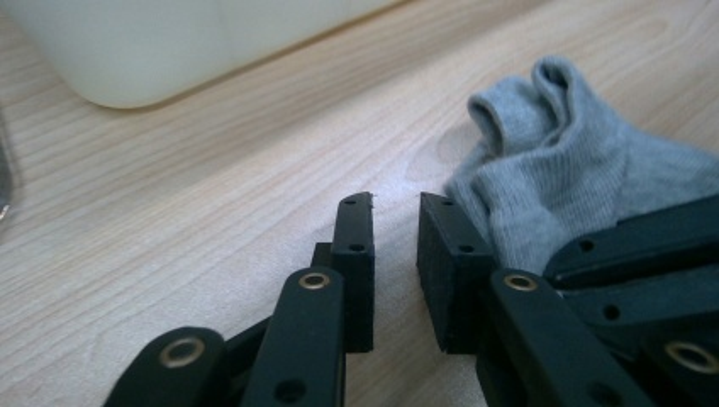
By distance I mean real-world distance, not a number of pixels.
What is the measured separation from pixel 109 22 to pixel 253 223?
0.075m

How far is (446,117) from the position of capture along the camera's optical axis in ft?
0.478

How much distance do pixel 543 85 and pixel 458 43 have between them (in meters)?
0.092

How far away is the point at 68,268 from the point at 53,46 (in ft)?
0.229

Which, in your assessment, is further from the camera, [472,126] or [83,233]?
[472,126]

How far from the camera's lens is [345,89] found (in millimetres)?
153

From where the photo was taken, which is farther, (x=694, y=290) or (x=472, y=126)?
(x=472, y=126)

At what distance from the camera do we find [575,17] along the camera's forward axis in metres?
0.187

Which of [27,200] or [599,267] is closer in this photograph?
[599,267]

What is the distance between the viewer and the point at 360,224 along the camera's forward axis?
2.81 inches

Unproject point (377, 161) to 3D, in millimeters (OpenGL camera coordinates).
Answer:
(6, 15, -133)

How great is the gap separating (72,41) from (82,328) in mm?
86

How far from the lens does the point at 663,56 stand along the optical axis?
0.562 ft

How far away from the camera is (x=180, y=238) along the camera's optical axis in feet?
0.376

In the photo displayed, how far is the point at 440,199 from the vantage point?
0.094 metres

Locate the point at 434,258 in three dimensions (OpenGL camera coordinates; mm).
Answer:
(17, -12, -83)

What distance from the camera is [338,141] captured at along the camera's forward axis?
0.452 feet

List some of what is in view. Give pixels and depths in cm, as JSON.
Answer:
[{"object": "grey sock", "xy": [560, 195], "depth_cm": 8.6}]
